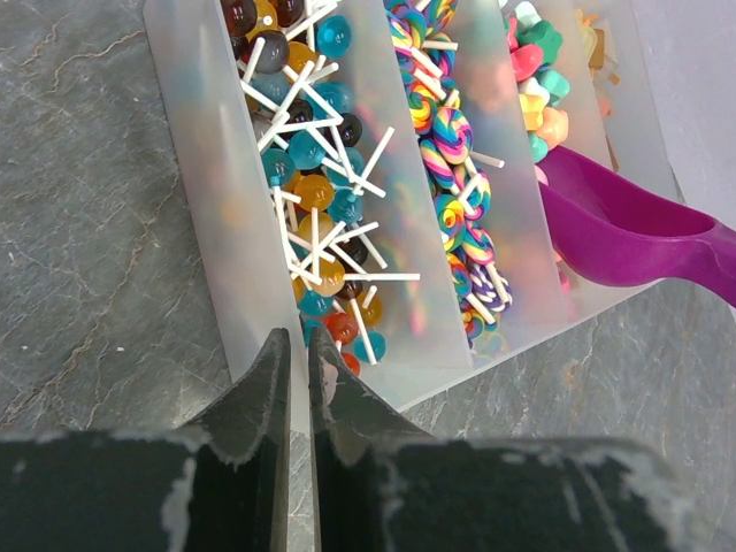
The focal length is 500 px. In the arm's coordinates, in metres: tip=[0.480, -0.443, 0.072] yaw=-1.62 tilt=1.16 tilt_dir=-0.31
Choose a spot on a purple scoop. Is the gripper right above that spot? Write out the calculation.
Purple scoop: at (633, 238)
Spot straight below the gripper: (240, 348)
Error right in the picture ≈ 0.153 m
Error up in the picture ≈ 0.048 m
Picture right, in the arm's axes = (cos(yaw), sin(yaw)) = (cos(-1.62), sin(-1.62)) = (-0.049, -0.999)
Picture up, in the arm's axes = (-sin(yaw), cos(yaw)) = (0.999, -0.049)
Move = error right × picture right + error up × picture up = 0.153 × (-0.049, -0.999) + 0.048 × (0.999, -0.049) = (0.040, -0.155) m
Goal = tip + move = (0.480, -0.443) + (0.040, -0.155) = (0.520, -0.598) m
Distance to move = √(0.040² + (-0.155)²) = 0.160 m
Lined up (within 0.02 m)? 0.160 ≥ 0.02, so no
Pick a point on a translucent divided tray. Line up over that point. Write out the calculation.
Translucent divided tray: at (429, 362)
Spot straight below the gripper: (240, 348)
Error right in the picture ≈ 0.067 m
Error up in the picture ≈ -0.006 m
Picture right, in the arm's axes = (cos(yaw), sin(yaw)) = (cos(-1.62), sin(-1.62)) = (-0.049, -0.999)
Picture up, in the arm's axes = (-sin(yaw), cos(yaw)) = (0.999, -0.049)
Move = error right × picture right + error up × picture up = 0.067 × (-0.049, -0.999) + (-0.006) × (0.999, -0.049) = (-0.009, -0.067) m
Goal = tip + move = (0.480, -0.443) + (-0.009, -0.067) = (0.471, -0.510) m
Distance to move = √((-0.009)² + (-0.067)²) = 0.068 m
Lined up before moving (within 0.02 m)? 0.068 ≥ 0.02, so no
